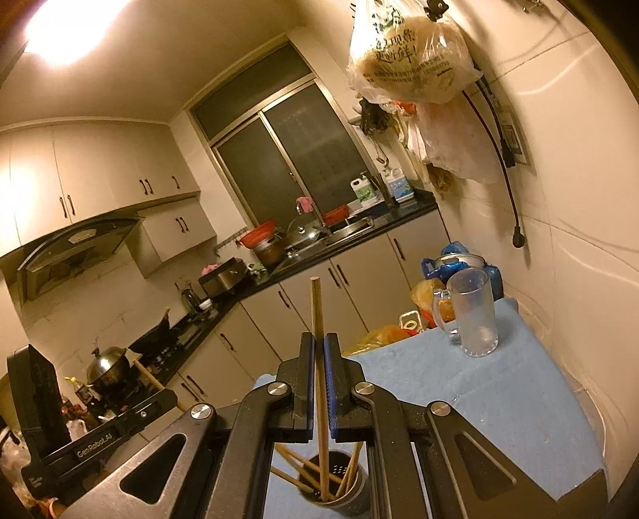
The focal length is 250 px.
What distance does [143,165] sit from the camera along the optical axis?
140.9cm

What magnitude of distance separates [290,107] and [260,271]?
1.364 metres

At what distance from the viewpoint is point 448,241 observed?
1305mm

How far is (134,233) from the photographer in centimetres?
142.0

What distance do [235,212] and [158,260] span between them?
2.642ft

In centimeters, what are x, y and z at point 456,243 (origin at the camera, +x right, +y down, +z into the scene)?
(69.5, -16.1, 106.1)

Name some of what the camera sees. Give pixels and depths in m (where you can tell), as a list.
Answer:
- light wooden chopstick (318,315): 0.113 m
- glass mug (473,313)

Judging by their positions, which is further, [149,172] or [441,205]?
[149,172]

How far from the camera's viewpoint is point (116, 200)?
1.124m

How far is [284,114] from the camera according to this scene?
163.8cm

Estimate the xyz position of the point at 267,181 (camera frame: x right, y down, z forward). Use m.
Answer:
(-0.390, -0.780, 1.892)

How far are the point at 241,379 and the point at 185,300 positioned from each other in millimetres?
864

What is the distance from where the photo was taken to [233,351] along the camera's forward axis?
1460 millimetres

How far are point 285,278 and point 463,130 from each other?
1344mm

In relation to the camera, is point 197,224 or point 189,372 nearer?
point 189,372

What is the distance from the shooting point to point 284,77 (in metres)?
1.536

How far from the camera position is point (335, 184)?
1816mm

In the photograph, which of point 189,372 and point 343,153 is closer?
point 189,372
